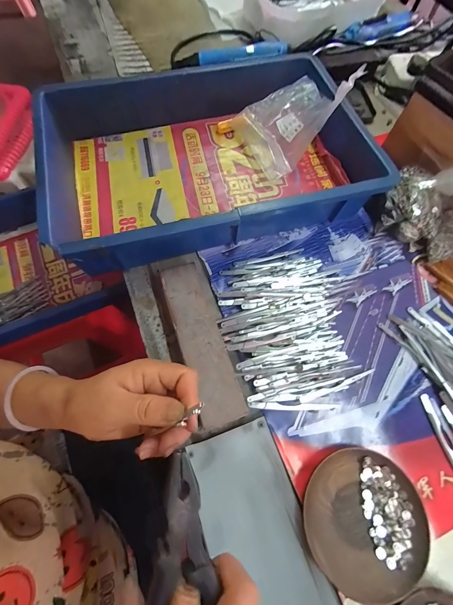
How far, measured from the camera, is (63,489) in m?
0.282

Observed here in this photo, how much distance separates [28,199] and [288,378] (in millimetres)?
604

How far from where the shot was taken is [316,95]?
397 millimetres

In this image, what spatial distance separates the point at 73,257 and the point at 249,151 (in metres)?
0.325

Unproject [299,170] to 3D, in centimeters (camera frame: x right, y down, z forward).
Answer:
(11.9, -21.4, 41.2)

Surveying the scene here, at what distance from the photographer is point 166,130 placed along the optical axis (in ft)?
1.414

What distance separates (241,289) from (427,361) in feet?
0.794

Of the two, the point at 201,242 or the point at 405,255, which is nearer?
the point at 201,242

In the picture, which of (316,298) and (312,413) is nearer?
(312,413)

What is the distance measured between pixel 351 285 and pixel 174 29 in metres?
0.714

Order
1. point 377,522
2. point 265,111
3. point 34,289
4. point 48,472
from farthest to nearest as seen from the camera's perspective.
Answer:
1. point 34,289
2. point 265,111
3. point 48,472
4. point 377,522

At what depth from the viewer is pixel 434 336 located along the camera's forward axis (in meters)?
0.318

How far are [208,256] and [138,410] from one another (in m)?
0.223

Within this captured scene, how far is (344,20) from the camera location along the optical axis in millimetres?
500

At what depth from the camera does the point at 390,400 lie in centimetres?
29.3

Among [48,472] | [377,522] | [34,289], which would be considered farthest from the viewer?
[34,289]

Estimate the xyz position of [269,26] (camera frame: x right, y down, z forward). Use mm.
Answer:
(85, -544, 501)

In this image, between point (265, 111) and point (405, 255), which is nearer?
point (405, 255)

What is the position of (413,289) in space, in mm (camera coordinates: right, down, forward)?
(258, -17, 350)

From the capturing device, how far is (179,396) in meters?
0.199

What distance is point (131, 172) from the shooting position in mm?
398

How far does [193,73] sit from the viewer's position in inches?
15.15

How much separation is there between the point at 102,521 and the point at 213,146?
54.7cm
